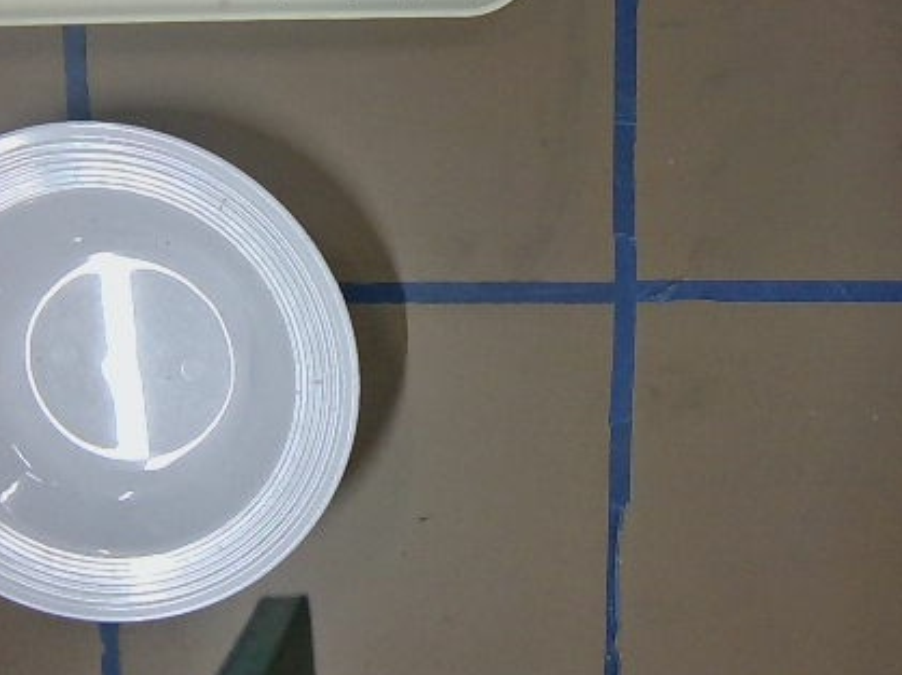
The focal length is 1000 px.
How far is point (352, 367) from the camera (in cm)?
43.5
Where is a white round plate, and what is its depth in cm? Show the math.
Pixel: (104, 380)
Endpoints: (101, 124), (101, 620)
Span in the image = 620 - 124 = 496 px
Physical span ≈ 22.5 cm
Distance from the camera = focal length * physical span / span in the image = 1000 * 22.5 / 496 = 45.4 cm
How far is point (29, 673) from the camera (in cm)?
49.2
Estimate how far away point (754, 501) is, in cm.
47.7
